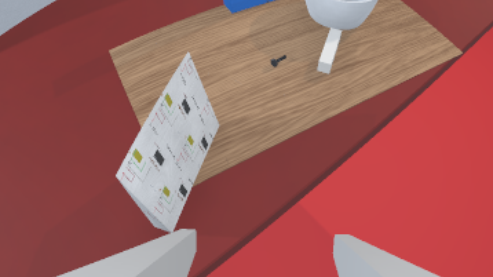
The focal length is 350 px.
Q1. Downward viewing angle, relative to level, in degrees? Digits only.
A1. 56

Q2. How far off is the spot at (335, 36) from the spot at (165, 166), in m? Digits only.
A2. 0.307

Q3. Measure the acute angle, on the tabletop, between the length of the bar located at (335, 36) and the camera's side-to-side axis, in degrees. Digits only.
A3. 70

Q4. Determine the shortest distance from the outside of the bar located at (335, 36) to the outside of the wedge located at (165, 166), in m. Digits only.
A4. 0.155

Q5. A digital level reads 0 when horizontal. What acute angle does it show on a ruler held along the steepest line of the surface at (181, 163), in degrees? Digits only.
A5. 80

